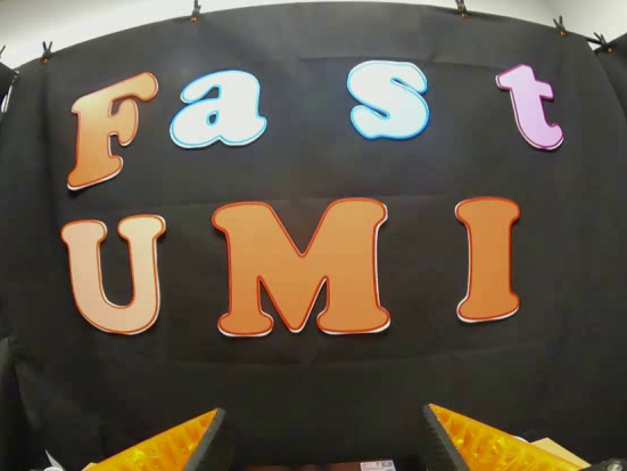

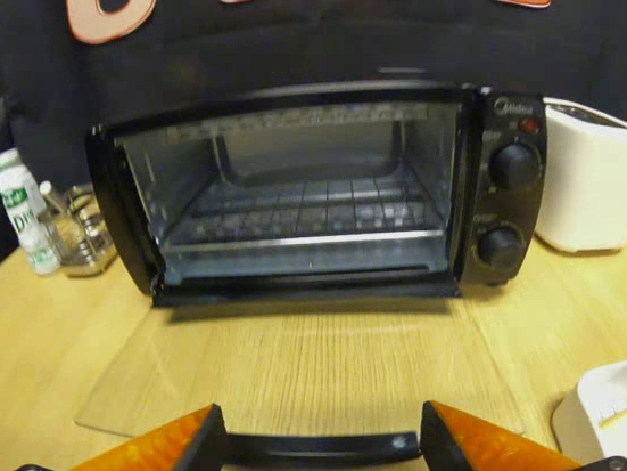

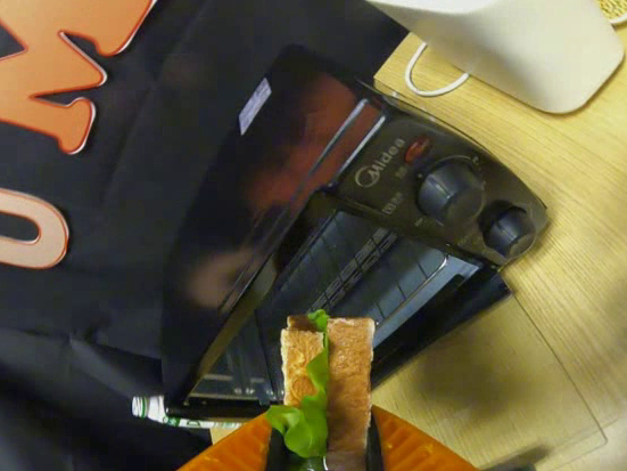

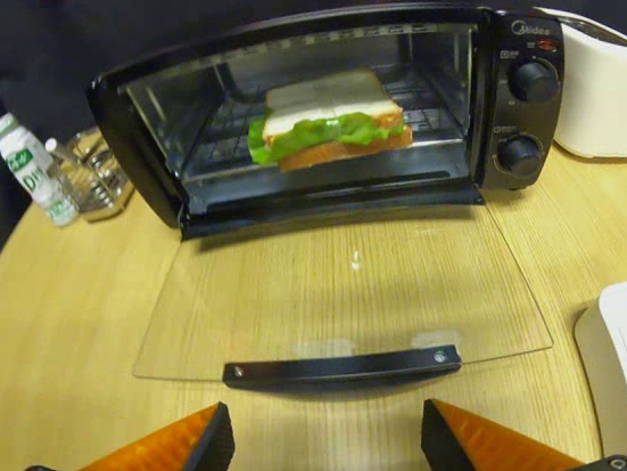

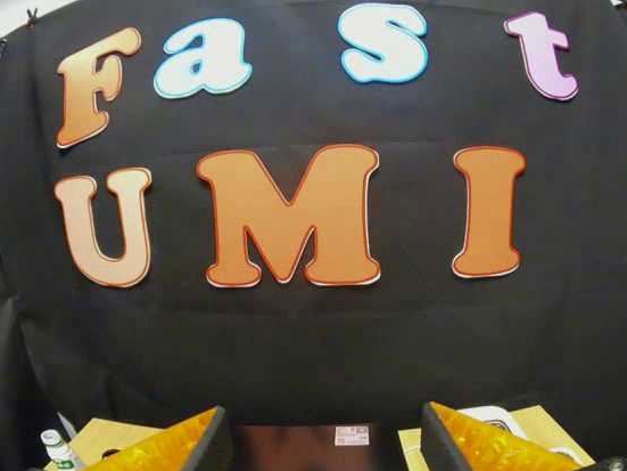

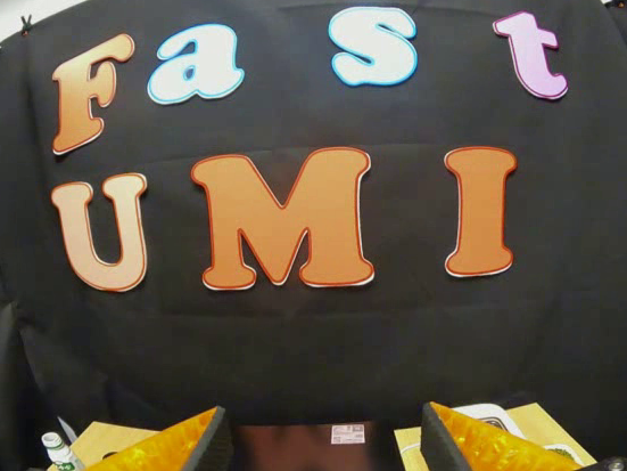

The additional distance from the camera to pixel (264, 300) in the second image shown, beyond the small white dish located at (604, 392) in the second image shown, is 14cm.
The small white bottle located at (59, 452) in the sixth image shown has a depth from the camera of 38cm.
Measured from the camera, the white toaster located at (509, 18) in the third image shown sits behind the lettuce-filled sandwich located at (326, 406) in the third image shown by 5cm.
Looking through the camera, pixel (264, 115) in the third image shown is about 26cm away.
